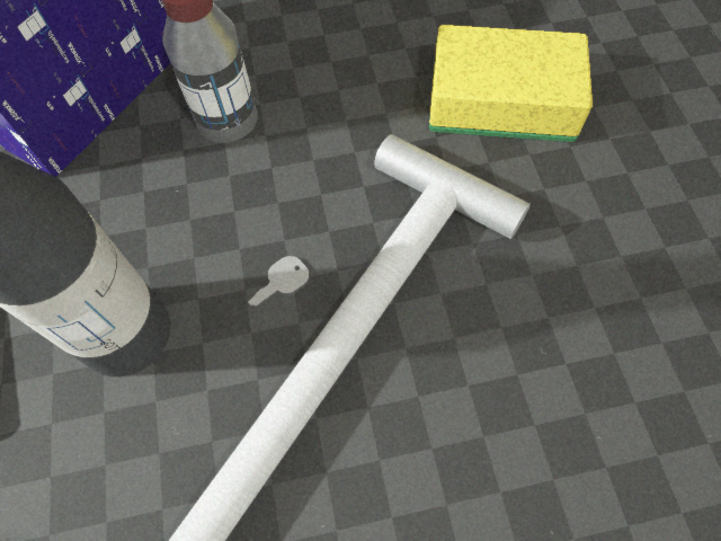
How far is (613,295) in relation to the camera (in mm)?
392

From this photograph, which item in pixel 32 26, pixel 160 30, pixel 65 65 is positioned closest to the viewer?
pixel 32 26

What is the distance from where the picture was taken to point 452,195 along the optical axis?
1.322 feet

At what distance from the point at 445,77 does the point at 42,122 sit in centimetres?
28.5

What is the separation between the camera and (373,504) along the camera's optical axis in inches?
13.32

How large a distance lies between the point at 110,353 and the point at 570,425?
0.898 ft

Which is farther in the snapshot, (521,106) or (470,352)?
(521,106)

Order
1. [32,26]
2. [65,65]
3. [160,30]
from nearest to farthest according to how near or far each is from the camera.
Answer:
[32,26]
[65,65]
[160,30]

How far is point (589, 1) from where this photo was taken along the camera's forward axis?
1.693 ft

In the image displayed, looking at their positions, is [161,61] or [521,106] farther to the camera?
[161,61]

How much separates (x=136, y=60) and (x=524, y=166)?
308 mm

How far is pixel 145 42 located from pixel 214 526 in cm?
35.6

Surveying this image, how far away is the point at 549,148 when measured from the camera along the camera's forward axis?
0.45 m

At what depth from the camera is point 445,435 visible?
355 millimetres

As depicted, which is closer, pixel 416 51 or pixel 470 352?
pixel 470 352

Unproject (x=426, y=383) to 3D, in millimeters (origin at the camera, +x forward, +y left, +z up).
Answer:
(369, -41, -70)

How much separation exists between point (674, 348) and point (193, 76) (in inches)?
14.11

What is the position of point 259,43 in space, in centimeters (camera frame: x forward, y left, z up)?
(50.3, 8.6, 19.3)

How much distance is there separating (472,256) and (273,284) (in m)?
0.14

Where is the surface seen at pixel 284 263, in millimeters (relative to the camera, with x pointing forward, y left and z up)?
(405, 52, 5)

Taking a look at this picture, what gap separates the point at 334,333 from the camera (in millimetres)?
358

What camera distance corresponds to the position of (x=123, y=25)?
1.420 ft

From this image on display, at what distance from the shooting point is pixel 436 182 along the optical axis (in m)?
0.41
